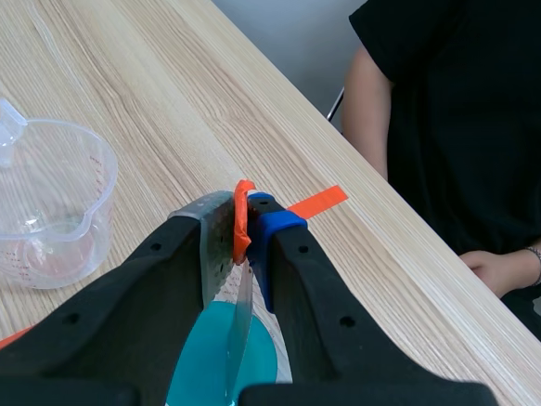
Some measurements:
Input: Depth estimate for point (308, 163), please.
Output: 41.1 centimeters.
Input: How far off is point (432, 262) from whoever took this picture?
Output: 37.6 centimeters.
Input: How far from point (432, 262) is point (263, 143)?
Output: 22.2 centimeters.
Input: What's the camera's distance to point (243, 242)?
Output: 11.5 centimeters.
